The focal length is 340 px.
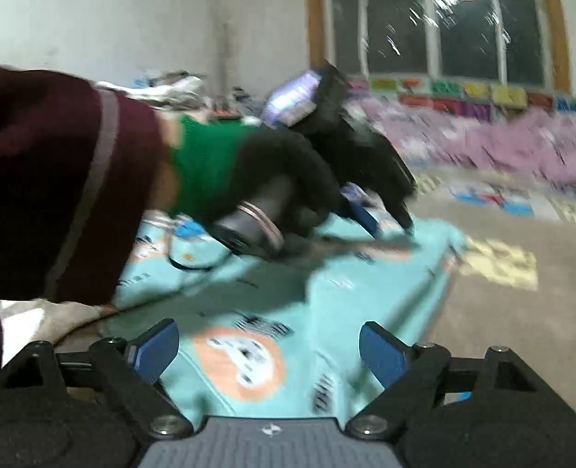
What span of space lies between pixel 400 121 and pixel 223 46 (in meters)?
1.54

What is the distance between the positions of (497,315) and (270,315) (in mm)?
195

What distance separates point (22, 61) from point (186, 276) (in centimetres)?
179.1

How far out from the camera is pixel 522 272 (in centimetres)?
33.0

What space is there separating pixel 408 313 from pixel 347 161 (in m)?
0.14

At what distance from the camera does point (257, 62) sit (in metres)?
2.19

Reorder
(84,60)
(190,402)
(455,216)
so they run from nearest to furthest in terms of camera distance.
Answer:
(190,402) → (455,216) → (84,60)

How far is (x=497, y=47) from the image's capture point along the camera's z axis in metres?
1.32

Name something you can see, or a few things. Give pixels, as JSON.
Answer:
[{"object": "maroon sleeve", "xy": [20, 186]}]

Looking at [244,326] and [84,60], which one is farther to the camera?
[84,60]

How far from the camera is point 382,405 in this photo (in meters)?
0.06

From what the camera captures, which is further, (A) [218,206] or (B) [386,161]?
(B) [386,161]

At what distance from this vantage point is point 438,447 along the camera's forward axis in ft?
0.15

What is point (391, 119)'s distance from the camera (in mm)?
1555

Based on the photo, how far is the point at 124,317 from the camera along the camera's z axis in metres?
0.25

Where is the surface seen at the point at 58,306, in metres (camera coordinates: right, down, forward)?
(-0.213, 0.067, 0.264)

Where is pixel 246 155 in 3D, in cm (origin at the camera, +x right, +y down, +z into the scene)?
(-2.9, -5.6, 24.0)

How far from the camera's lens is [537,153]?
112.5 cm
